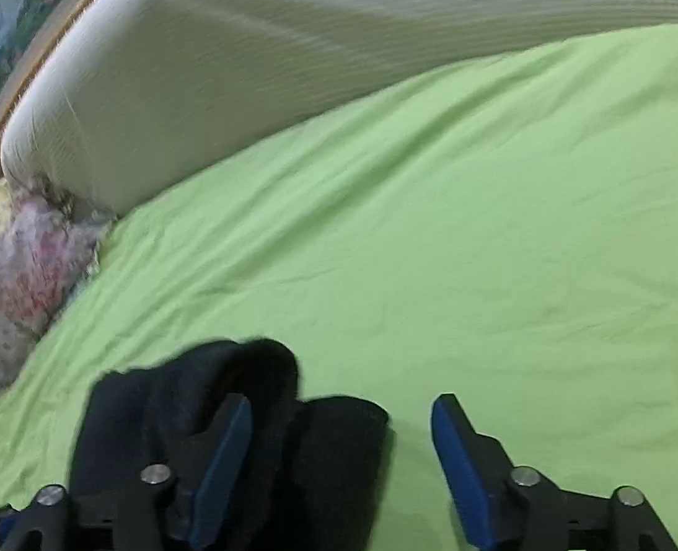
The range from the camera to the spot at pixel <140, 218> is 58.3cm.
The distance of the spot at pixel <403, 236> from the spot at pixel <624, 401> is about 19.8cm.
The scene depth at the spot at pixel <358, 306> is 26.6cm.
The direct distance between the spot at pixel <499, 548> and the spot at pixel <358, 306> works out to 21.2cm.
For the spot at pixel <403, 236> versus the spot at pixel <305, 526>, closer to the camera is the spot at pixel <305, 526>.
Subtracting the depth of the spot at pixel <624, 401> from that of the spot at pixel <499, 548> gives -7.7cm.
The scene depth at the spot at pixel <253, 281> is 34.8cm.
